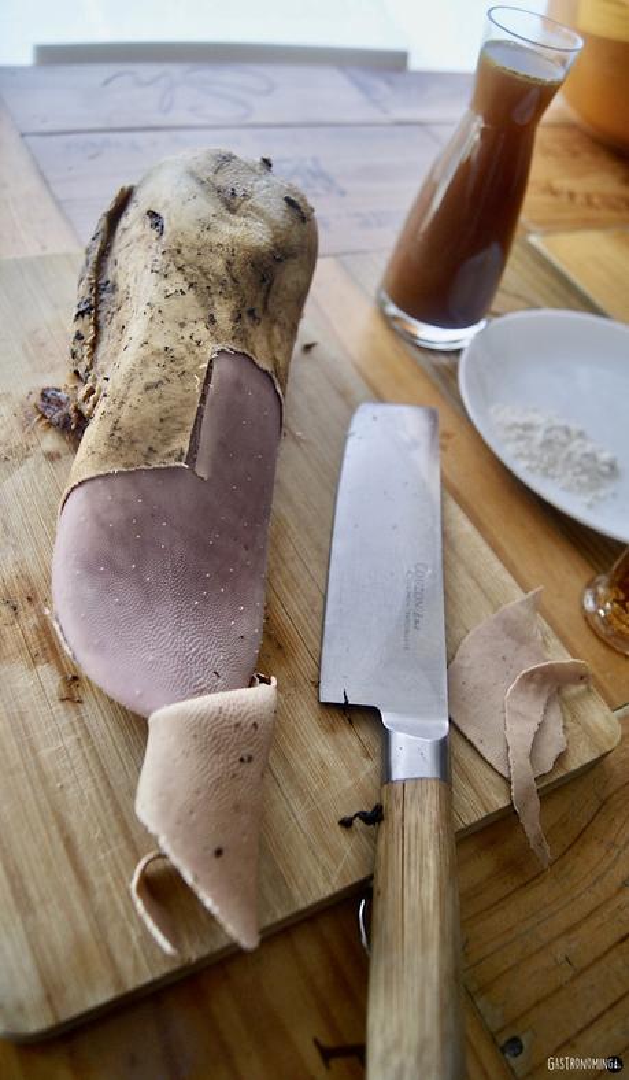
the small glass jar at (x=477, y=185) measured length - 0.17 m
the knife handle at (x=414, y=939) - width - 0.03 m
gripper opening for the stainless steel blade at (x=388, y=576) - 0.05 m
